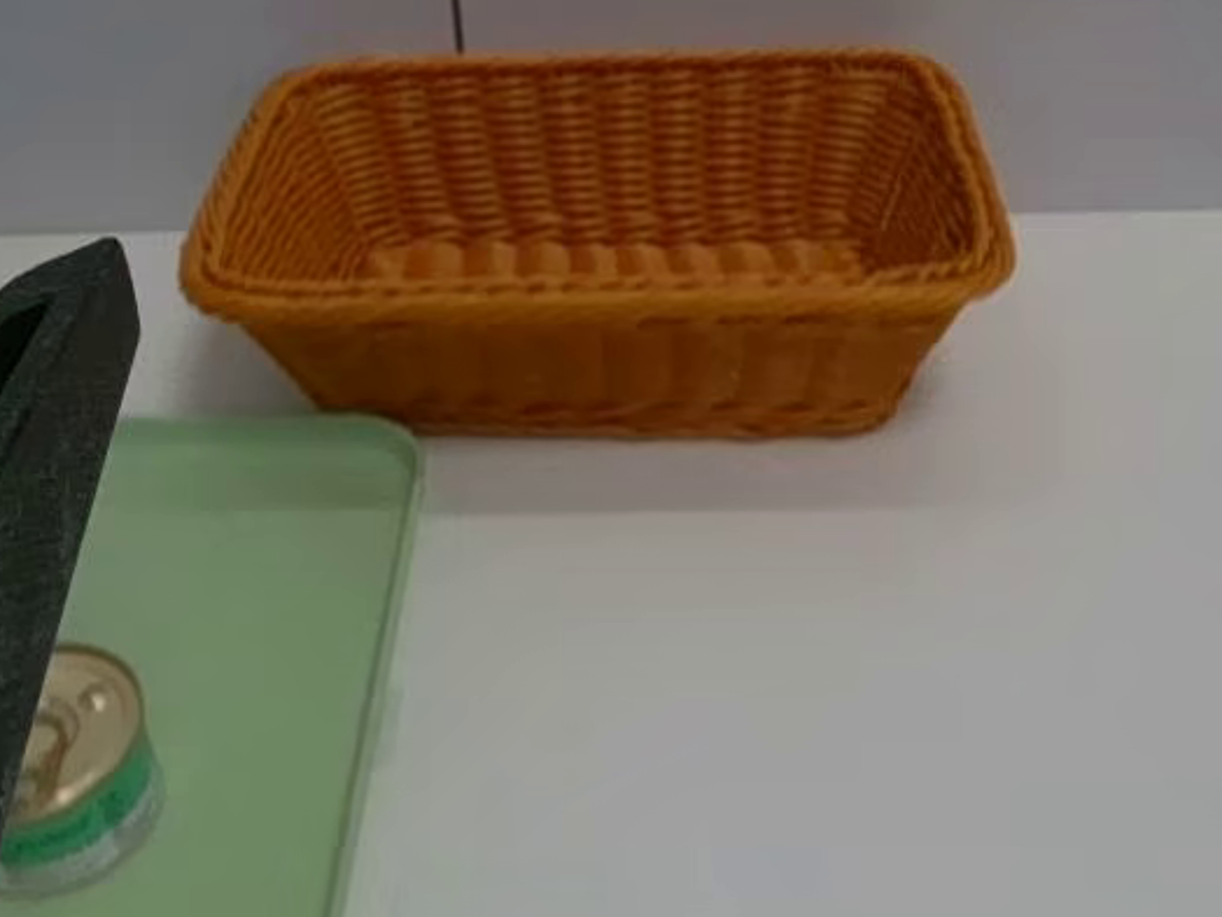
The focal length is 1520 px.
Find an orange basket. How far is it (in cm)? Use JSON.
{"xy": [588, 246], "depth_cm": 68.3}
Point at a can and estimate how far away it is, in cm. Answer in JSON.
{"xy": [80, 817], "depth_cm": 41.1}
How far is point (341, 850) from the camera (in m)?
0.430
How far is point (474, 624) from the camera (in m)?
0.506
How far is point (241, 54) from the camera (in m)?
0.677
